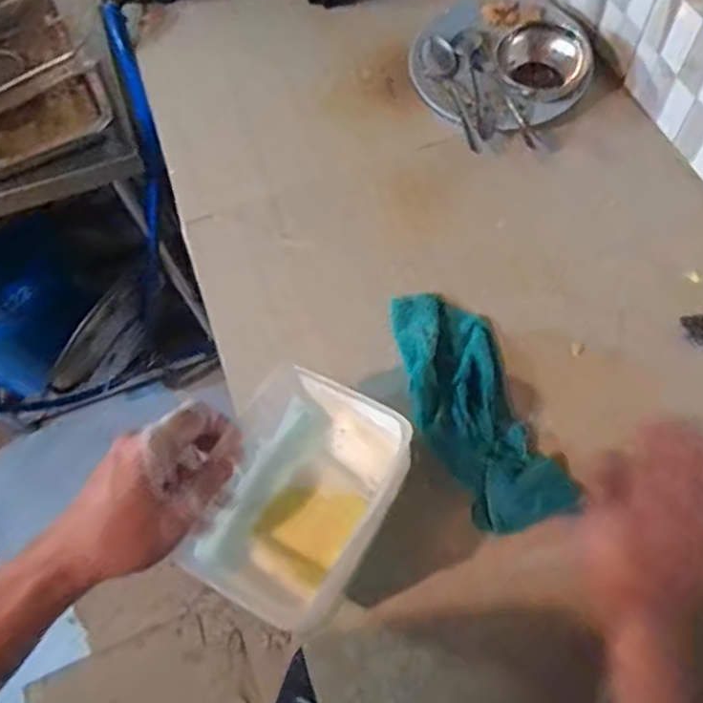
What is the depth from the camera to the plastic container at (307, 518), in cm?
48.4
